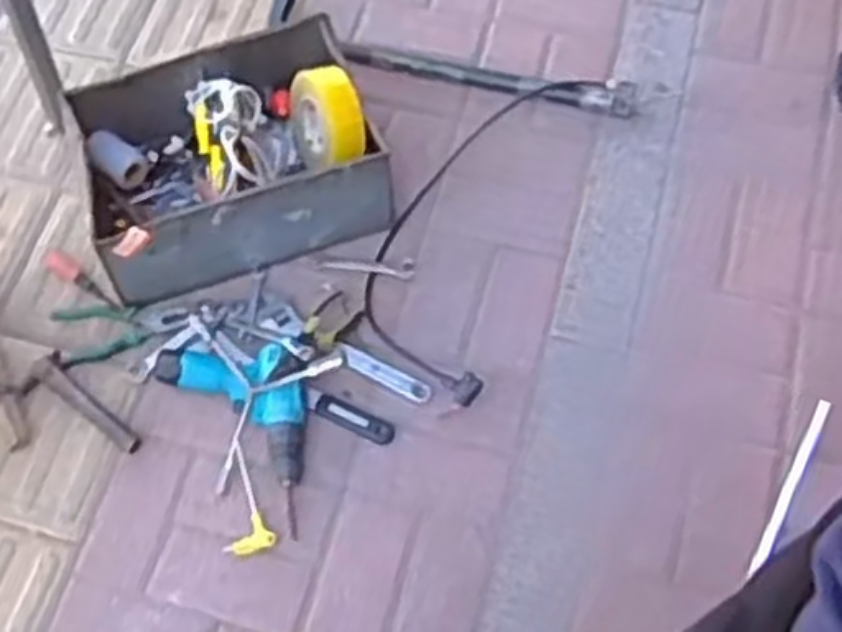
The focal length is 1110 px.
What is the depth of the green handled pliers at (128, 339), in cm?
155.3
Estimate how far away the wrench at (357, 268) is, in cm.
158.1
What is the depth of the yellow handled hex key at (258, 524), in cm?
142.3
